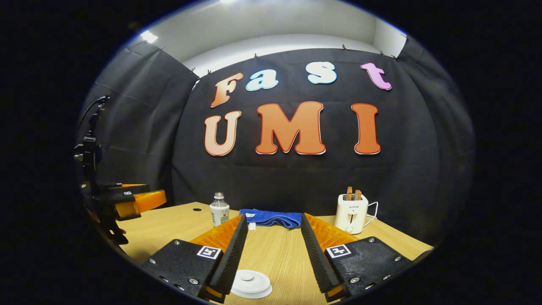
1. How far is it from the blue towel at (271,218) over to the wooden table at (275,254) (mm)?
252 mm
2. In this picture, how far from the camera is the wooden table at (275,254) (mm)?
313 mm
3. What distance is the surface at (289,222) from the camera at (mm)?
523 mm
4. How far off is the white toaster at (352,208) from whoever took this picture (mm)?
374 mm
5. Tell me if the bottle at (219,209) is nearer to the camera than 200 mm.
No
